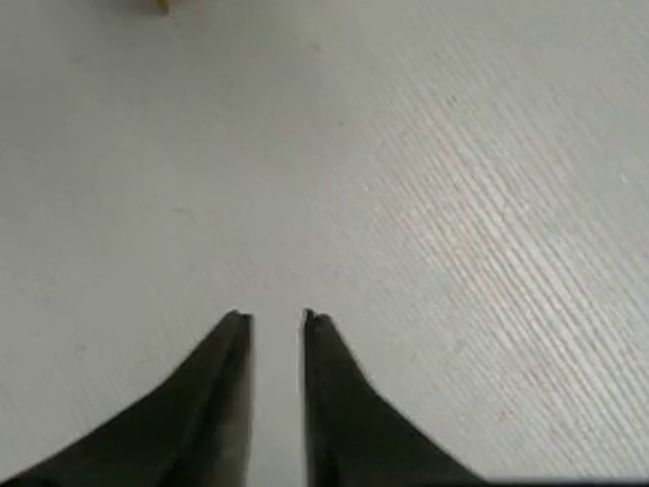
the spot at 191,314 depth (from camera) ... 396 millimeters
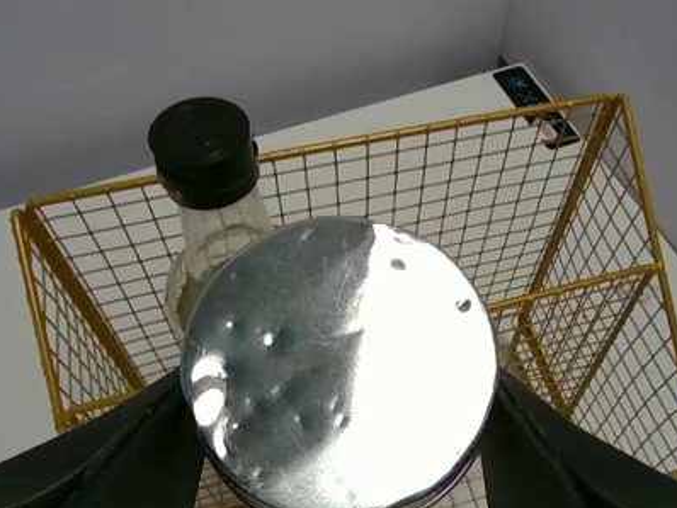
the spot at 242,444 depth (from camera) ... 113 millimeters
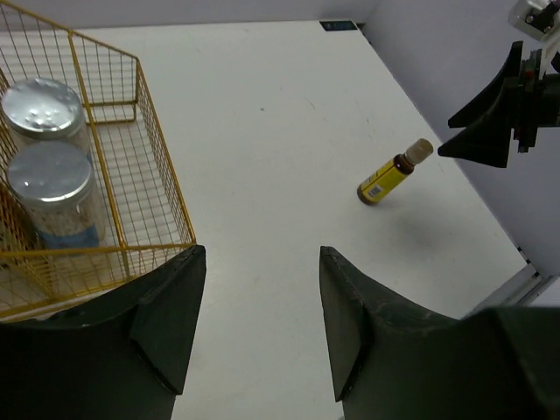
the spot at 250,175 depth (from camera) ... 552 millimeters
